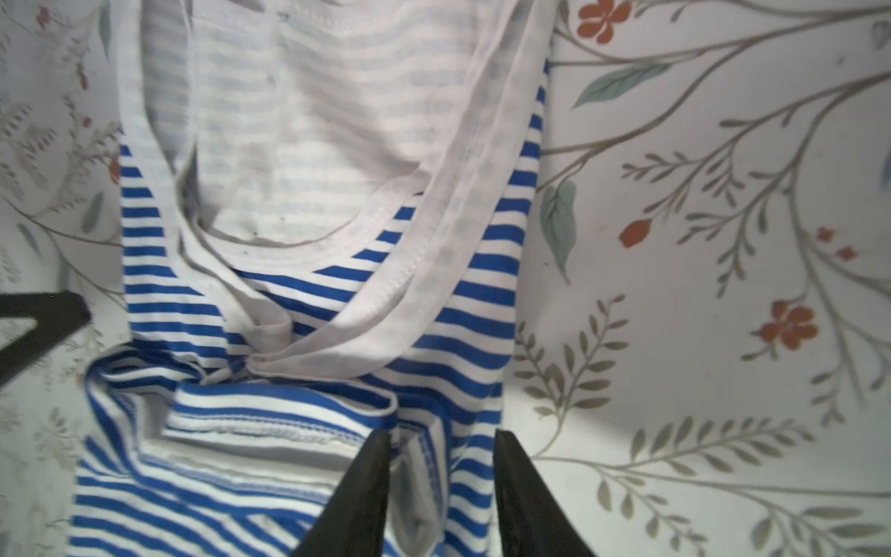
Sighting down the gripper, is the striped cloth at pixel (218, 455) within 4.5 cm of that line? No
Along the approach direction, how far is the striped cloth at pixel (218, 455) past the fingertips? Use cm. Digits only. 1.5
